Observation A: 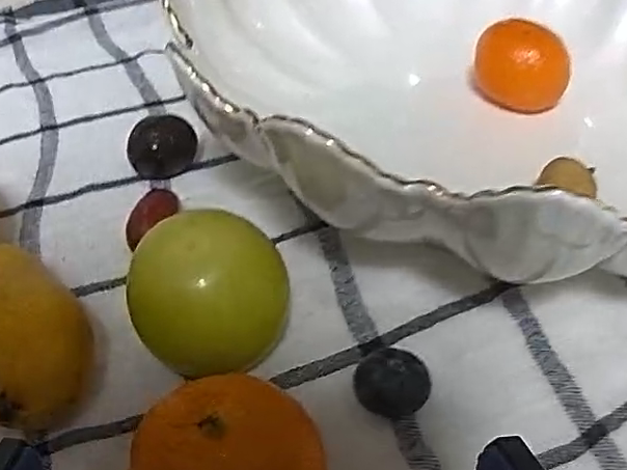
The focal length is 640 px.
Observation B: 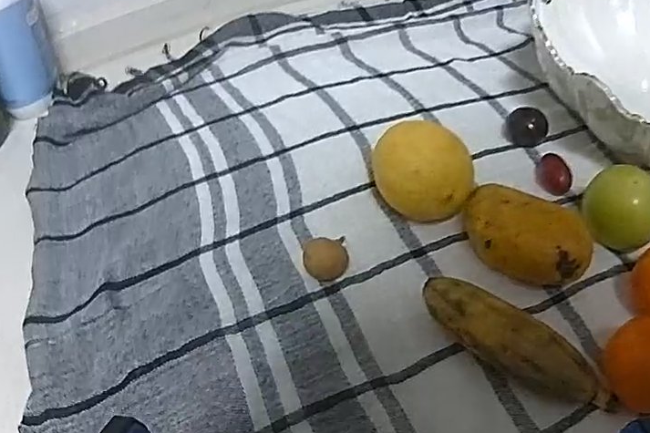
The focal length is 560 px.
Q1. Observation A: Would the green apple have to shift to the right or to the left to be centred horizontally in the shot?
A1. Right.

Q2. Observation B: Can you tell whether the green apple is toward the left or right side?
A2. Right.

